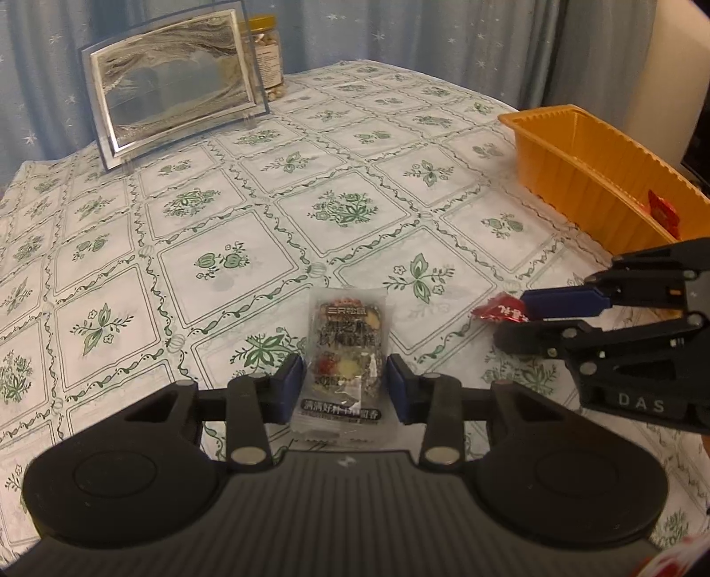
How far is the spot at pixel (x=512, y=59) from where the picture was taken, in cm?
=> Somewhere near 91.6 centimetres.
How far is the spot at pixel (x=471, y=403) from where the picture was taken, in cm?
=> Somewhere near 9.0 centimetres.
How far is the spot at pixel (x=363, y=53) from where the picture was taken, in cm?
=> Somewhere near 62.9 centimetres.
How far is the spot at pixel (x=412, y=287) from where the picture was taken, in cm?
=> Somewhere near 20.5 centimetres.
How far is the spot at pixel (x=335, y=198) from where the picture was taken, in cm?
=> Somewhere near 26.2 centimetres.
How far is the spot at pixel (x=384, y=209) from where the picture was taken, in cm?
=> Somewhere near 25.4 centimetres.
